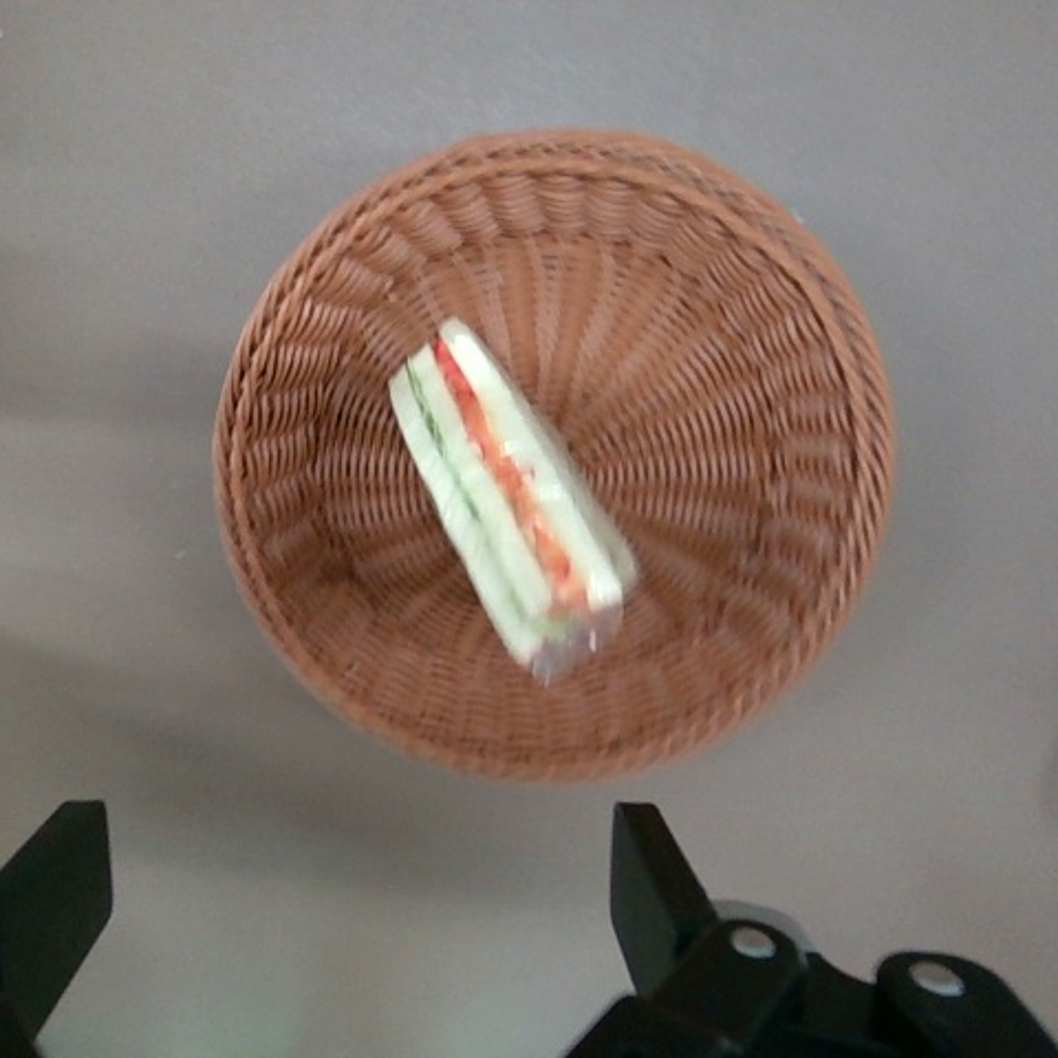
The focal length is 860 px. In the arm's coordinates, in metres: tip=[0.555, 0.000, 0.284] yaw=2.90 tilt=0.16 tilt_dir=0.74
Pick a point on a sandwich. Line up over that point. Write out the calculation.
Sandwich: at (549, 567)
Where the gripper would land: (440, 529)
Offset right in the picture ~ 0.042 m
Offset up in the picture ~ -0.005 m
Picture right, in the arm's axes = (cos(yaw), sin(yaw)) = (cos(2.90), sin(2.90)) = (-0.971, 0.239)
Picture up, in the arm's axes = (-sin(yaw), cos(yaw)) = (-0.239, -0.971)
Move = offset right * picture right + offset up * picture up = 0.042 * (-0.971, 0.239) + (-0.005) * (-0.239, -0.971) = (-0.040, 0.015) m
New position = tip + move = (0.555, 0.000) + (-0.040, 0.015) = (0.515, 0.015) m
Distance to move = sqrt((-0.040)**2 + 0.015**2) = 0.043 m
Lined up before moving (within 0.02 m)? 0.043 >= 0.02, so no
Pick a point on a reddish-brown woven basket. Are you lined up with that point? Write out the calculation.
Reddish-brown woven basket: at (653, 298)
Where the gripper would land: (440, 529)
Offset right in the picture ~ 0.091 m
Offset up in the picture ~ 0.087 m
Picture right, in the arm's axes = (cos(yaw), sin(yaw)) = (cos(2.90), sin(2.90)) = (-0.971, 0.239)
Picture up, in the arm's axes = (-sin(yaw), cos(yaw)) = (-0.239, -0.971)
Move = offset right * picture right + offset up * picture up = 0.091 * (-0.971, 0.239) + 0.087 * (-0.239, -0.971) = (-0.109, -0.063) m
New position = tip + move = (0.555, 0.000) + (-0.109, -0.063) = (0.446, -0.063) m
Distance to move = sqrt((-0.109)**2 + (-0.063)**2) = 0.126 m
Lined up (within 0.02 m)? 0.126 >= 0.02, so no
